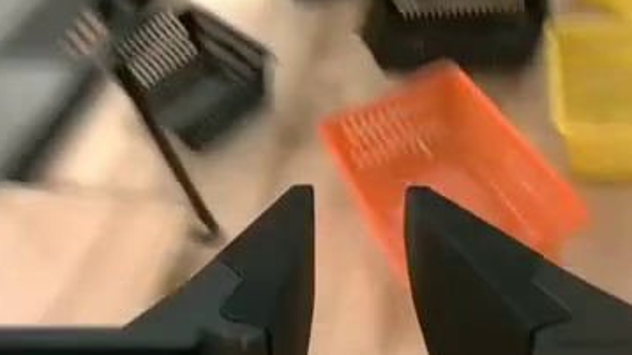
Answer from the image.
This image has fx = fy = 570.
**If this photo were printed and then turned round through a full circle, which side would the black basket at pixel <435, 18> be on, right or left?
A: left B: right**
B

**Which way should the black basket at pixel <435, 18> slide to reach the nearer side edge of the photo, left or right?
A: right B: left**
A

